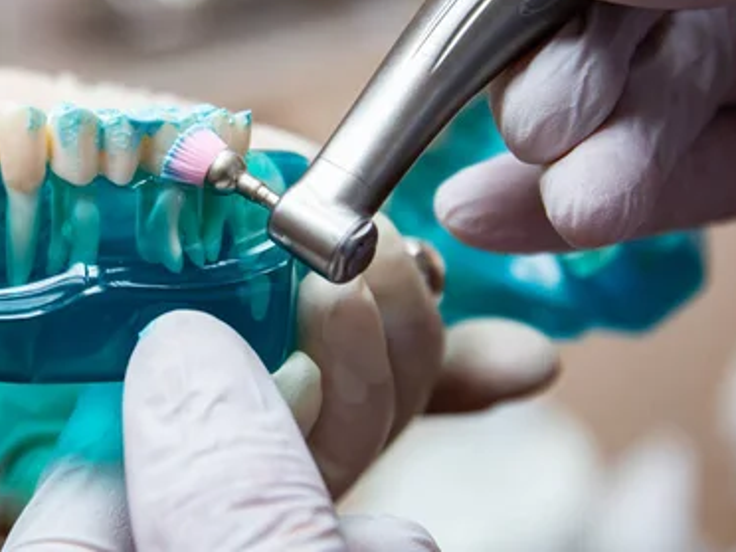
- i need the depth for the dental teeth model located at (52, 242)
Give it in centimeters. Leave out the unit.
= 25.1
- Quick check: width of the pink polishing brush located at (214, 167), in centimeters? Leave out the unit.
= 0.6
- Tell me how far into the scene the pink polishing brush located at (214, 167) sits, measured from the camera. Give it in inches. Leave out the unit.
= 9.5
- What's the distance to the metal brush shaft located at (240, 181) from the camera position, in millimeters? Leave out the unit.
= 241
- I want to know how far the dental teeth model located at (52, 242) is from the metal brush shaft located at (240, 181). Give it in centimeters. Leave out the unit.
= 2.9
